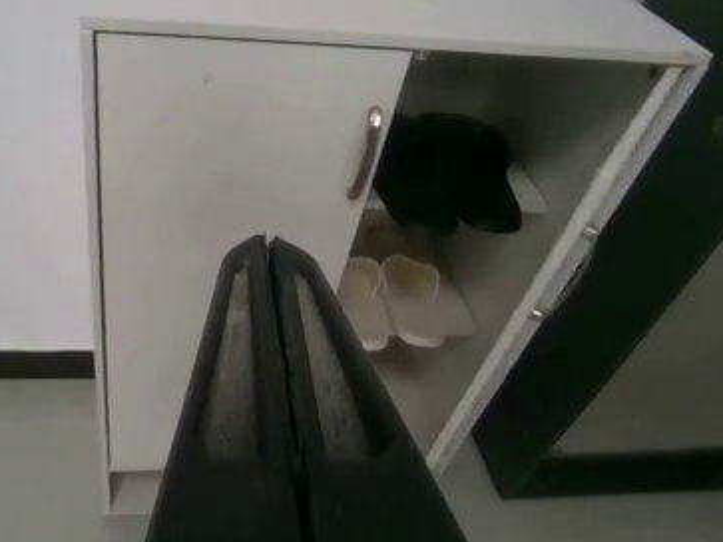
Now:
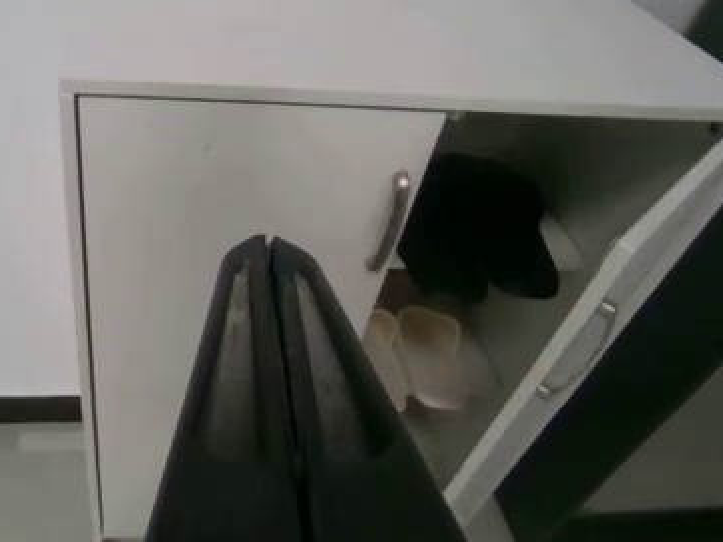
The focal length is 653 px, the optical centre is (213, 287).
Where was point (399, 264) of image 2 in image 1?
[376, 200]
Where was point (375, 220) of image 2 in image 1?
[351, 153]
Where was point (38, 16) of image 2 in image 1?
out of view
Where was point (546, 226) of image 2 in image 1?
[513, 173]
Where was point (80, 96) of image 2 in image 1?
[99, 33]
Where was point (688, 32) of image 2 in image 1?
[643, 0]
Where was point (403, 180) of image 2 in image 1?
[376, 114]
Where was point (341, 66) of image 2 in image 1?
[322, 13]
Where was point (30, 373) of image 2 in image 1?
[42, 327]
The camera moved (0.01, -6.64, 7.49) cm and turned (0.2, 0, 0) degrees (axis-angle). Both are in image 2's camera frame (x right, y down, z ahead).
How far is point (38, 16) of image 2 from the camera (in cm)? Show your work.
In image 1: out of view, so can't triangulate
Estimated depth ≈ 65.2 cm
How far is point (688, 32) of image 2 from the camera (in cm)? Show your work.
In image 1: (643, 0)
Lens distortion: too large to triangulate
Estimated depth ≈ 72.6 cm
